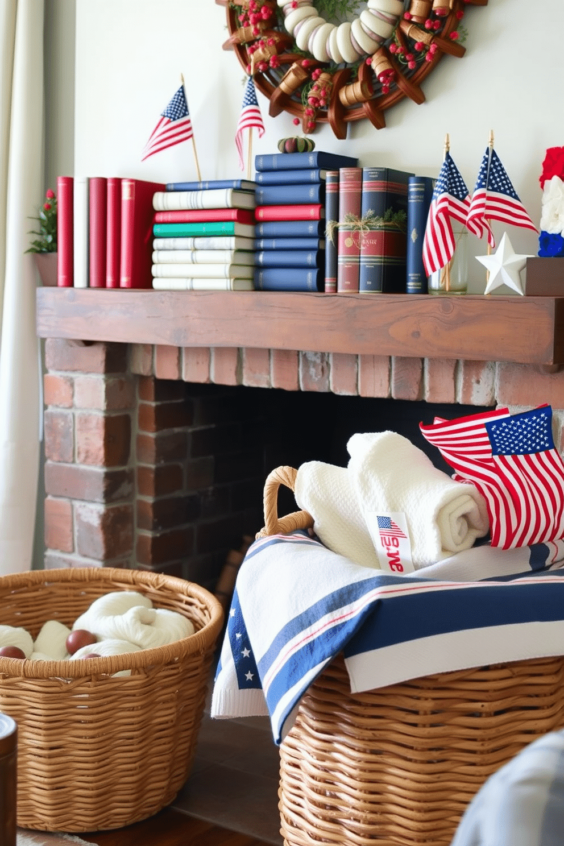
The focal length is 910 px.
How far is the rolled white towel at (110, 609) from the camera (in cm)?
176.6
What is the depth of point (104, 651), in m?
1.614
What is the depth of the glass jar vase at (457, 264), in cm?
170.8
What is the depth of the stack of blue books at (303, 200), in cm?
186.3
